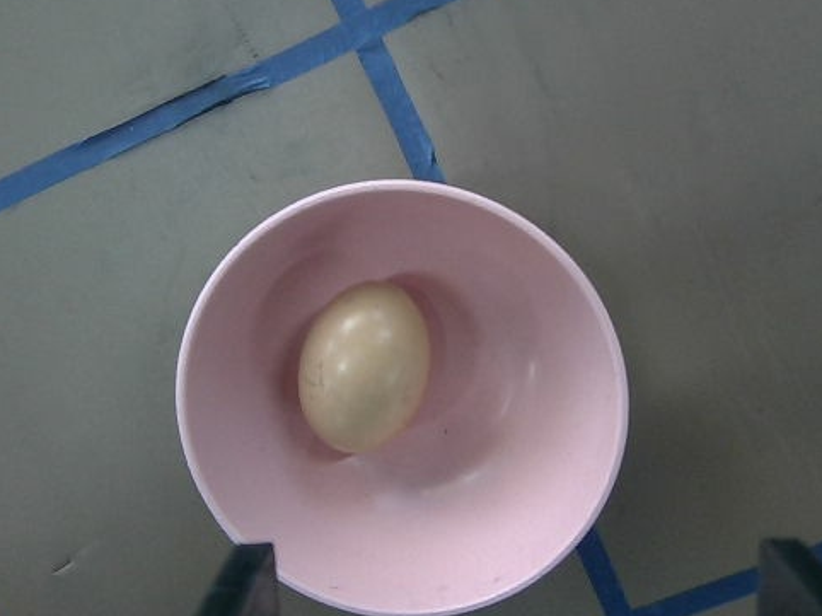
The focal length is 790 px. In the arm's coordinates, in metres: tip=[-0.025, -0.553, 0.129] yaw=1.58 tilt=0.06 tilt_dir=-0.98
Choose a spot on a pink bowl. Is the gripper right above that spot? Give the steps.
Pink bowl: pixel (437, 523)
Going straight down, the gripper lands at: (505, 393)
Error right in the image ≈ -0.022 m
Error up in the image ≈ -0.041 m
Image right, in the arm's axes = (cos(yaw), sin(yaw)) = (cos(1.58), sin(1.58)) = (-0.009, 1.000)
Image up, in the arm's axes = (-sin(yaw), cos(yaw)) = (-1.000, -0.009)
Move = error right × image right + error up × image up = -0.022 × (-0.009, 1.000) + (-0.041) × (-1.000, -0.009) = (0.041, -0.022) m
Goal = tip + move = (-0.025, -0.553) + (0.041, -0.022) = (0.016, -0.575) m
Distance to move = √(0.041² + (-0.022)²) = 0.047 m
Lined up (within 0.02 m)? 0.047 ≥ 0.02, so no
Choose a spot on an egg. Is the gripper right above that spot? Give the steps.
Egg: pixel (365, 359)
Going straight down, the gripper lands at: (505, 393)
Error right in the image ≈ -0.045 m
Error up in the image ≈ 0.018 m
Image right, in the arm's axes = (cos(yaw), sin(yaw)) = (cos(1.58), sin(1.58)) = (-0.009, 1.000)
Image up, in the arm's axes = (-sin(yaw), cos(yaw)) = (-1.000, -0.009)
Move = error right × image right + error up × image up = -0.045 × (-0.009, 1.000) + 0.018 × (-1.000, -0.009) = (-0.018, -0.045) m
Goal = tip + move = (-0.025, -0.553) + (-0.018, -0.045) = (-0.043, -0.598) m
Distance to move = √((-0.018)² + (-0.045)²) = 0.048 m
Lined up (within 0.02 m)? 0.048 ≥ 0.02, so no
